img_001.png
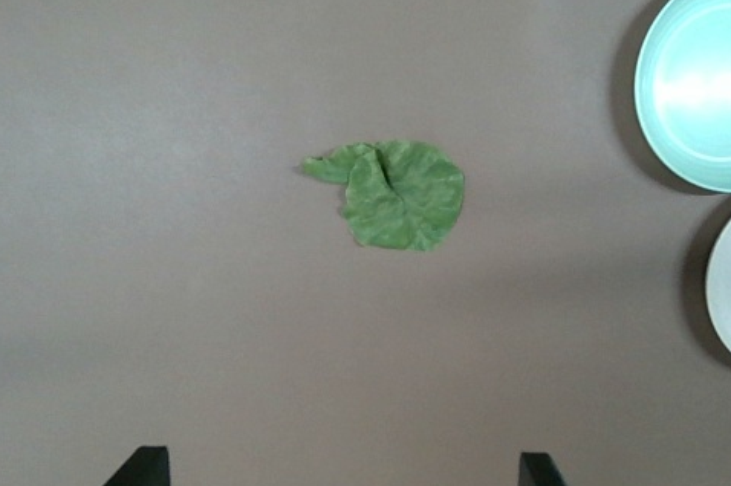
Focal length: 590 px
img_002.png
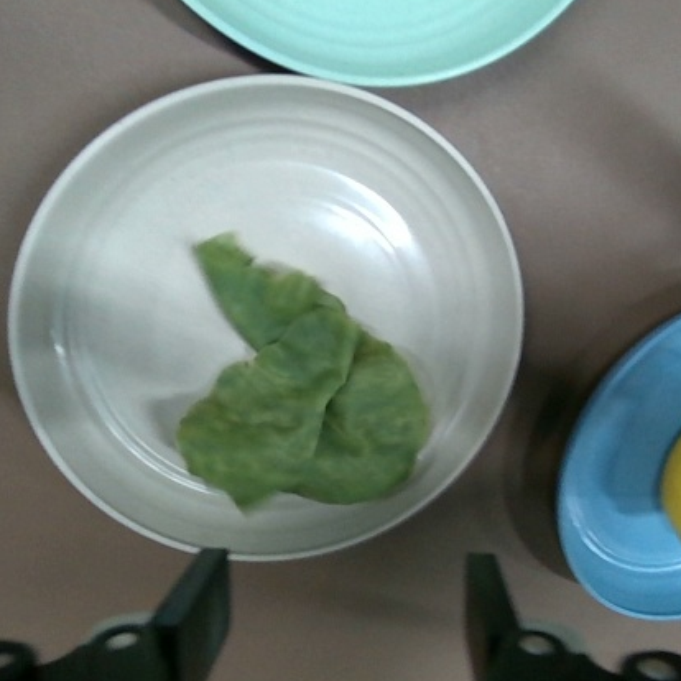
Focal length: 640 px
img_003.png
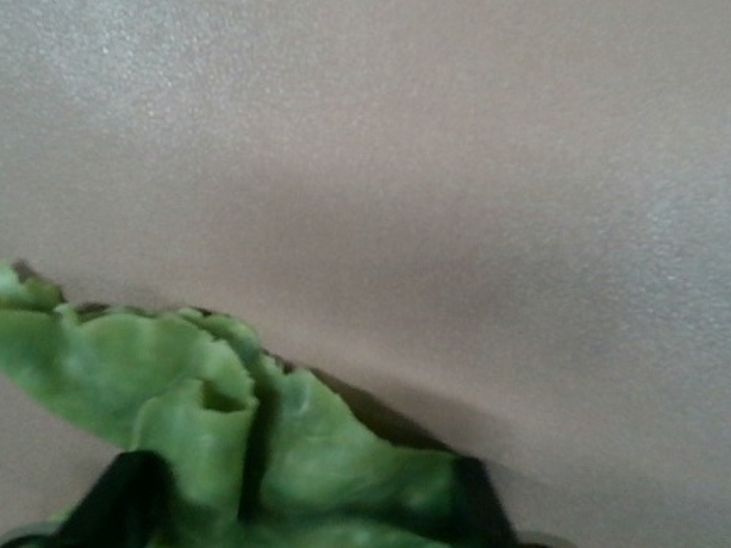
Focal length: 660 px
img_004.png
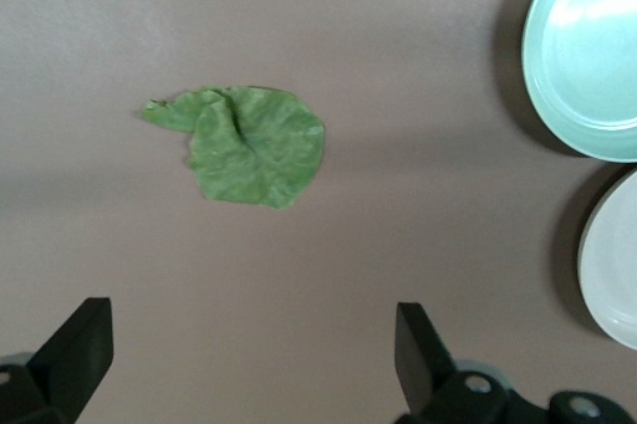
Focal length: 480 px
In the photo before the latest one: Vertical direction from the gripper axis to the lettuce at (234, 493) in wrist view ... Up.
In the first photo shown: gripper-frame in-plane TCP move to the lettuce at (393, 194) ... 2.0 centimetres to the right, 8.6 centimetres up.
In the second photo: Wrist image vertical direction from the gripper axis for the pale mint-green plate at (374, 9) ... Up.
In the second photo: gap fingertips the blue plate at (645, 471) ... 22.8 centimetres.
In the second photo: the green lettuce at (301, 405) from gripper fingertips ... 11.3 centimetres.
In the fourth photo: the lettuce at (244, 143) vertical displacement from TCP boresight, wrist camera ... 4.2 centimetres up.
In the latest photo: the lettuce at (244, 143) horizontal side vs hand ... Left.
